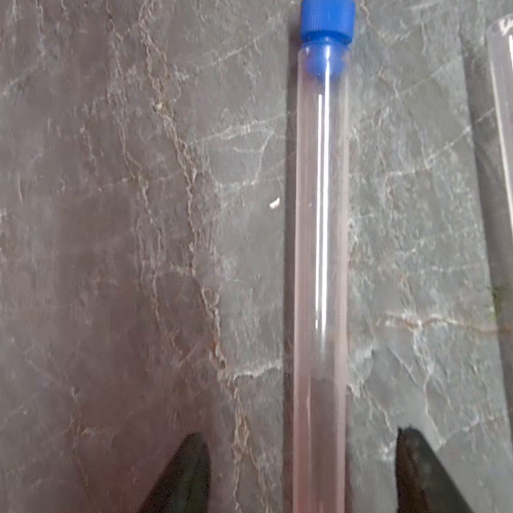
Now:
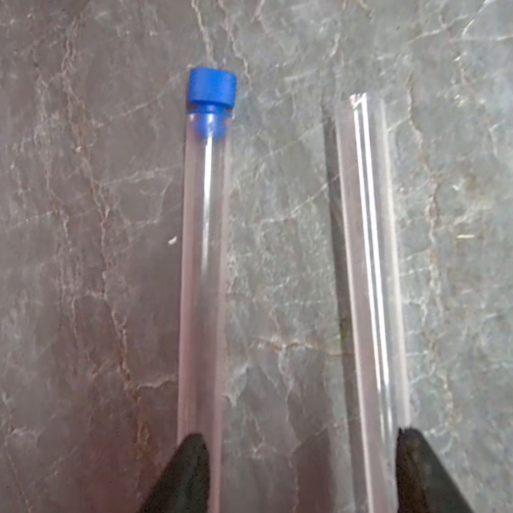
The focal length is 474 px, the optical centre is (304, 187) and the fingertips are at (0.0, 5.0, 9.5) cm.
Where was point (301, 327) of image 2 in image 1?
[442, 299]
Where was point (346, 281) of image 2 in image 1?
[505, 241]
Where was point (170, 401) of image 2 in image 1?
[275, 392]
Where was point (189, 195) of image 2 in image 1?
[295, 149]
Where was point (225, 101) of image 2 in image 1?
[344, 32]
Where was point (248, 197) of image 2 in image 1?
[368, 148]
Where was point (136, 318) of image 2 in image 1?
[232, 296]
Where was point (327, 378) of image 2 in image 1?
[478, 361]
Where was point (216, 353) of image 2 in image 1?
[334, 334]
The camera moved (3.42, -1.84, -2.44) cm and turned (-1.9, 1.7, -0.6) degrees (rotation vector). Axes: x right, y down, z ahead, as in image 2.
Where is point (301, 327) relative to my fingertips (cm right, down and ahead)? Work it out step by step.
Same point in image 1: (442, 299)
Lens distortion: small
Without the rotation = (442, 299) rotated by (1.9, -1.7, 0.6) degrees = (425, 283)
Shift in x = 425 - 301 = 124 px
Pixels from centre = 425 - 304 = 121 px
Depth = (focal length · move right - pixels from centre · move ahead) / shift = (474 · 3.42 - 121 · (-2.44)) / 124 = (1621.08 - (-295.24)) / 124 = 1916.32 / 124 = 15.5 cm
Right of the camera ≈ -0.1 cm
Down from the camera ≈ 4.3 cm
Offset = (right, down, depth) - fingertips = (-0.1, 4.3, 15.5) - (0.0, 5.0, 9.5) = (-0.1, -0.7, 6.0) cm
Between the fingers? no
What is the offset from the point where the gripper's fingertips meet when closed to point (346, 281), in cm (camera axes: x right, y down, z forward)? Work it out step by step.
Same point in image 1: (505, 241)
Lens distortion: small
Without the rotation = (505, 241) rotated by (1.9, -1.7, 0.6) degrees = (488, 227)
Shift in x = 488 - 346 = 142 px
Pixels from centre = 488 - 304 = 184 px
Depth = (focal length · move right - pixels from centre · move ahead) / shift = (474 · 3.42 - 184 · (-2.44)) / 142 = (1621.08 - (-448.96)) / 142 = 2070.04 / 142 = 14.6 cm
Right of the camera ≈ 1.3 cm
Down from the camera ≈ 2.7 cm
Offset = (right, down, depth) - fingertips = (1.3, 2.7, 14.6) - (0.0, 5.0, 9.5) = (1.3, -2.3, 5.1) cm
Between the fingers? no
